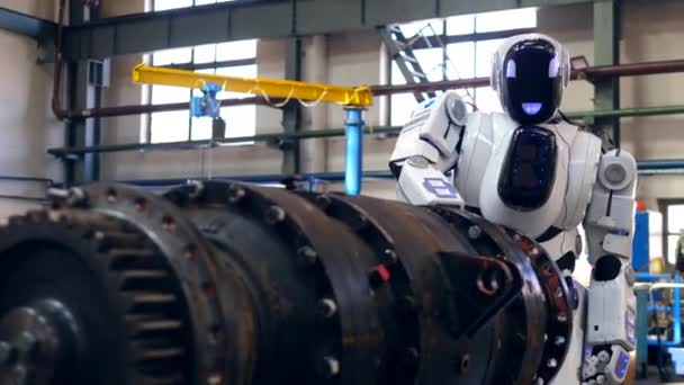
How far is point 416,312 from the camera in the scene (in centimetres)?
128

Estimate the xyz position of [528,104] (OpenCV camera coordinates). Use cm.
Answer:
(65, -31, 330)

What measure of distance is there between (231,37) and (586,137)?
9957 mm

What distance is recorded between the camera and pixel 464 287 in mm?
1365

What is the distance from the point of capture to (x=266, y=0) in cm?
1270

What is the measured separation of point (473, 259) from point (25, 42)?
14.5 metres

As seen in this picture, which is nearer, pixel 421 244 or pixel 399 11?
pixel 421 244

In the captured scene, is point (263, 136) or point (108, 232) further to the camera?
point (263, 136)

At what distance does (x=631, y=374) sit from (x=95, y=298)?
623 cm

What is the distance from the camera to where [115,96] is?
15008 mm

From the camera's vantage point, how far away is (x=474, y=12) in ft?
36.1

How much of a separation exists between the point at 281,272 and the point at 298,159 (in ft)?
38.2

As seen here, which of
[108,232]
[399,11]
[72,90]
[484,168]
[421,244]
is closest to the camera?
[108,232]

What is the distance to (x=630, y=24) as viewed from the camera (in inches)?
433

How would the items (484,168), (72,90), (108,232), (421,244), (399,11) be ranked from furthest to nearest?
1. (72,90)
2. (399,11)
3. (484,168)
4. (421,244)
5. (108,232)

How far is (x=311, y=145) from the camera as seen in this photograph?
1277 cm

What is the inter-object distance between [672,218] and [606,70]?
2.03 m

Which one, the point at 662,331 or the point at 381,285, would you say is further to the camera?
the point at 662,331

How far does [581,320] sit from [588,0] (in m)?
8.08

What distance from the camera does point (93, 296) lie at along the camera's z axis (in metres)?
0.94

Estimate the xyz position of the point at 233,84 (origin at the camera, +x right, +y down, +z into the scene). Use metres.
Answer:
(-1.20, -1.19, 10.43)

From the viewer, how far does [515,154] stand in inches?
121

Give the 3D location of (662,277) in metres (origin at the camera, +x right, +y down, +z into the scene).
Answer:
(3.03, 0.80, 8.91)
